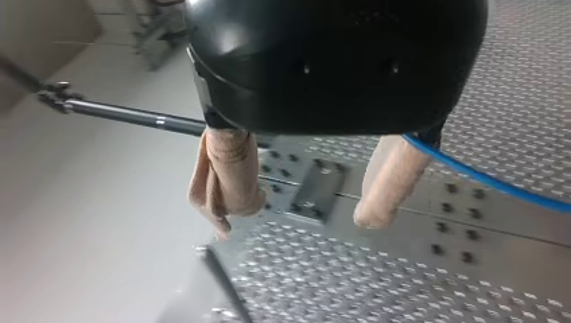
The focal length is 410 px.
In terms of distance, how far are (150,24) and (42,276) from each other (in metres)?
1.381

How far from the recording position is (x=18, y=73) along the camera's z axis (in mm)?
787

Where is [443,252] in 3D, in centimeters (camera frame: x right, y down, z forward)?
(16.3, 8.3, 43.7)

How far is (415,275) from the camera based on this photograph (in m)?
0.425

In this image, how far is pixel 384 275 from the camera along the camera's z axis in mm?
431

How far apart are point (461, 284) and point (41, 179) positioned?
1.849 metres

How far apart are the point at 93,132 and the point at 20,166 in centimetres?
34.6

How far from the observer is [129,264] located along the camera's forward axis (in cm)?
135.4

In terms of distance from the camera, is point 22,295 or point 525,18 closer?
point 525,18

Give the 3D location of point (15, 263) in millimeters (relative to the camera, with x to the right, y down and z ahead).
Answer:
(-985, 319, 1468)

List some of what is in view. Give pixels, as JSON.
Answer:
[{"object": "cable", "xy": [485, 178]}]

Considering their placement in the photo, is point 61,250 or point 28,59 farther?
point 28,59

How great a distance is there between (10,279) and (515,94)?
161.5 centimetres

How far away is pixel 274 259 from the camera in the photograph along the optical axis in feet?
1.542

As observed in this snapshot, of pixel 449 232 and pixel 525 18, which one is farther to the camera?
pixel 525 18

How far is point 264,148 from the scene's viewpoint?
0.663m

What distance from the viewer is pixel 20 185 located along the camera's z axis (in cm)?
177.7

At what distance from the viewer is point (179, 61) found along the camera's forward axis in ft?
7.452
